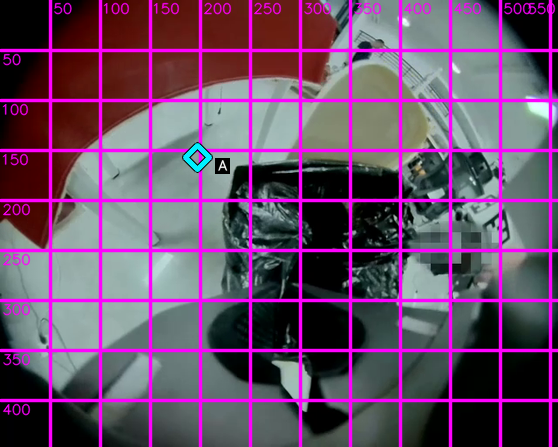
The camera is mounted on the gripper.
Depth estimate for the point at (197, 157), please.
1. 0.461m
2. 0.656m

2.

